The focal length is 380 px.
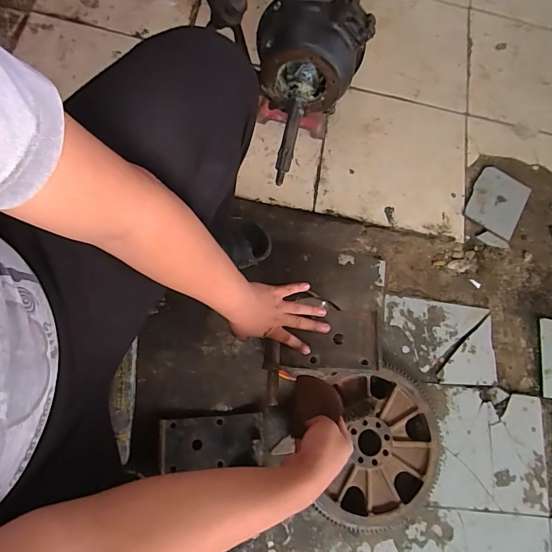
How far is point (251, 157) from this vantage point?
94.1cm

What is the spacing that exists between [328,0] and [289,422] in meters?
0.76

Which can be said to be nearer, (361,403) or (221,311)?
(221,311)

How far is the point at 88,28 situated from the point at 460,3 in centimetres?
100.5

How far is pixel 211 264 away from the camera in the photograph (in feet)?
1.44

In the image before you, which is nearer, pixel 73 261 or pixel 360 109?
pixel 73 261

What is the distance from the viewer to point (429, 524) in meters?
0.76

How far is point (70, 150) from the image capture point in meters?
0.28

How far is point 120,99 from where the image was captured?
1.232 feet

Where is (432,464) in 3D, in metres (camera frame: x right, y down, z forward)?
(0.309, 0.372, 0.754)

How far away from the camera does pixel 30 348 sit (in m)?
0.33

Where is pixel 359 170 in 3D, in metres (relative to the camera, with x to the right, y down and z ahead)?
(0.210, -0.267, 0.964)

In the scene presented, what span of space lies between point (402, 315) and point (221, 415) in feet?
1.49

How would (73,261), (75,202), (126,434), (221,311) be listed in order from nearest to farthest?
(75,202) < (73,261) < (221,311) < (126,434)

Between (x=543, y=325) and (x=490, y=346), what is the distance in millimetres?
140

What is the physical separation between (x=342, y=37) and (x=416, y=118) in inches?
19.00

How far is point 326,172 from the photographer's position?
0.95 m

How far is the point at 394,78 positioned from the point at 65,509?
1123 mm

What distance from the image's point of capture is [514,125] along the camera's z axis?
1.00 m

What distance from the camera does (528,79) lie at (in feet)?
3.38

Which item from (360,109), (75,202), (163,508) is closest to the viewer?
(75,202)

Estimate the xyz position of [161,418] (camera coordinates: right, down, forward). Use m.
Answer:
(-0.225, 0.280, 0.753)

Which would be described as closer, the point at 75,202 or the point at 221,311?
the point at 75,202
